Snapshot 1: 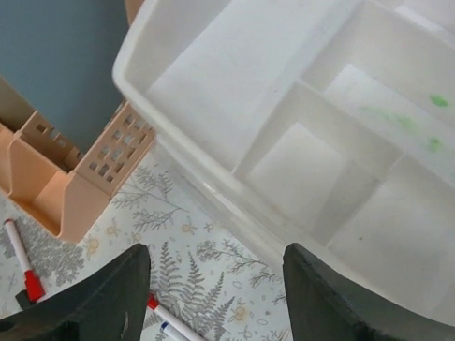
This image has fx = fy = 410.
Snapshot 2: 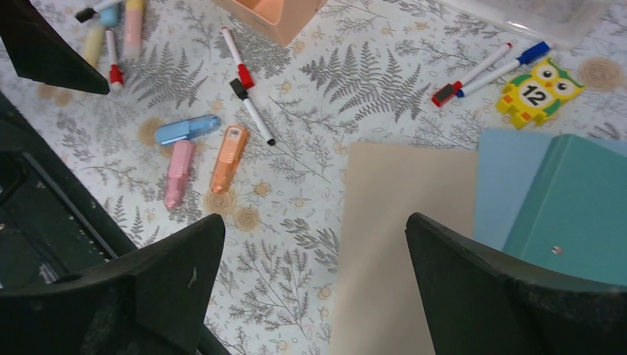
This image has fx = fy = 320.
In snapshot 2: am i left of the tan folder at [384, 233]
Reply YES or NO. YES
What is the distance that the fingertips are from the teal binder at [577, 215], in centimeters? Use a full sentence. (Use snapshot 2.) The teal binder at [577, 215] is located 27 centimeters from the end effector's fingertips.
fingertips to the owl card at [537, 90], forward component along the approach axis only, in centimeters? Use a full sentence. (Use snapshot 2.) Only counting the approach direction, the owl card at [537, 90] is forward of the fingertip plane by 19 centimeters.
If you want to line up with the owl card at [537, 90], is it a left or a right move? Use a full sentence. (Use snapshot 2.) The side of the gripper that the owl card at [537, 90] is on is the right.
